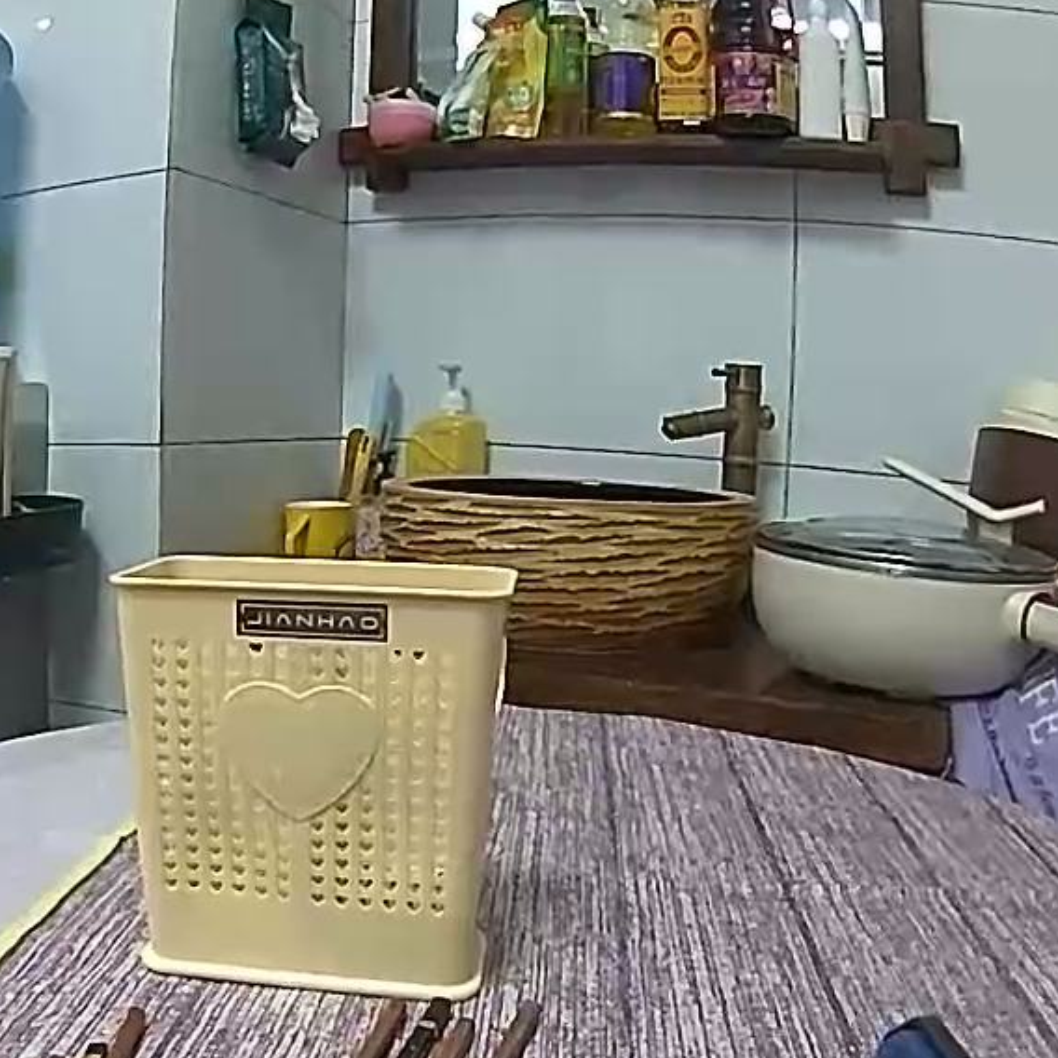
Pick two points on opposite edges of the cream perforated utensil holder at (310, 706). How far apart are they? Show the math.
True size ≈ 13.1 cm
Edges: (132, 760), (491, 784)
Size in pixels = √((491 − 132)² + (784 − 760)²) = 360 px
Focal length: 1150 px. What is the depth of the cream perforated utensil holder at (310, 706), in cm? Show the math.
Distance = focal length × true size / size in pixels = 1150 × 13.1 / 360 = 41.8 cm
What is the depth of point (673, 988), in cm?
43.2
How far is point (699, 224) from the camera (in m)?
1.274
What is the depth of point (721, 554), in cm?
103.8
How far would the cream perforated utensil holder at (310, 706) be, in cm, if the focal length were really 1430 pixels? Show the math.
Distance = focal length × true size / size in pixels = 1430 × 13.1 / 360 = 52.0 cm
